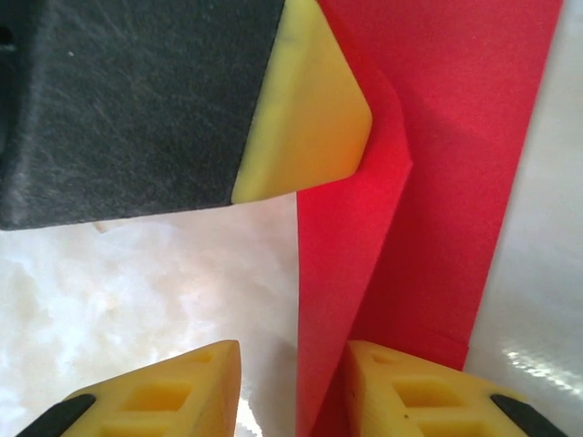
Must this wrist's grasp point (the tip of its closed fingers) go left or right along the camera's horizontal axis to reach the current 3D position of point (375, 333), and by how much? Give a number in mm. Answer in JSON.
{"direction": "right", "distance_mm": 21}

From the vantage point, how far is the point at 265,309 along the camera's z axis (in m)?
0.105

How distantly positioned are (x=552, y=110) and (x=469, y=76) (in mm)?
22

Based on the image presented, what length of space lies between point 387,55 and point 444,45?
0.050 feet

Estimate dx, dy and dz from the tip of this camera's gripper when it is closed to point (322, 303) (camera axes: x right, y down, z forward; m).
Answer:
(0.008, -0.013, 0.006)

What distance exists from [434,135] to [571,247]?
0.042 m

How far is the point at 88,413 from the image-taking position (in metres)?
0.059

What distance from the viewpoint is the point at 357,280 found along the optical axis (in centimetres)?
9.7

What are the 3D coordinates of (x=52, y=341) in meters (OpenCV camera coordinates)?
(-0.089, 0.045, 0.132)

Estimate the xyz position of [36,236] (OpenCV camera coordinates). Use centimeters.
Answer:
(-10.3, 0.6, 14.4)

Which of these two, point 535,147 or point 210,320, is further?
point 210,320

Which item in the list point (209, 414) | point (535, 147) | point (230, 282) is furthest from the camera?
point (230, 282)

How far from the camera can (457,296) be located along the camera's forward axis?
0.089 m

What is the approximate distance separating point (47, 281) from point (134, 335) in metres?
0.048

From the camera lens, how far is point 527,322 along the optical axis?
83 millimetres

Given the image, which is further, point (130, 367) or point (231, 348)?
point (130, 367)

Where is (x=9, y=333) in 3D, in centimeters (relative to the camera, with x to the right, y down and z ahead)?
(-11.2, 4.4, 14.0)

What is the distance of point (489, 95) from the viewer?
9.3 cm

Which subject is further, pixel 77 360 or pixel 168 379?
pixel 77 360

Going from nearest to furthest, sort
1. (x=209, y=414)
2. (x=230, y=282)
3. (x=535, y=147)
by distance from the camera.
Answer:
(x=209, y=414)
(x=535, y=147)
(x=230, y=282)

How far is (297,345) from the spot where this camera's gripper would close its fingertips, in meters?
0.007

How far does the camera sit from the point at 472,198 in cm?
9.1

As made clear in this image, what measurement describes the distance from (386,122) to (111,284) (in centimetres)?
10.7

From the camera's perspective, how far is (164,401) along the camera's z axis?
0.072 m

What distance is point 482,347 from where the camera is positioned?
8.6 centimetres

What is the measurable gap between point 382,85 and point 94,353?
0.130 m

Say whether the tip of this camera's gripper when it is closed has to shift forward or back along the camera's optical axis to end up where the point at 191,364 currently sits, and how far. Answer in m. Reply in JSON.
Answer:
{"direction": "back", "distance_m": 0.017}
